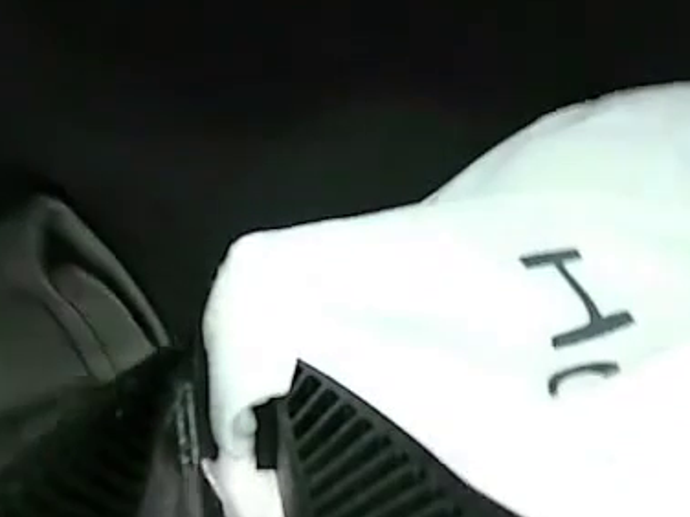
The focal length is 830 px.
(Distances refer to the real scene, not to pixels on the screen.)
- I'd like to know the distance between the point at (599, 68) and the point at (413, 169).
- My estimate is 2.0 inches.
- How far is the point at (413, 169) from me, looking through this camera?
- I'd estimate 8.6 inches.
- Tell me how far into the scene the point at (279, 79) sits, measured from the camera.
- The point at (279, 79) sits about 8.4 inches away.
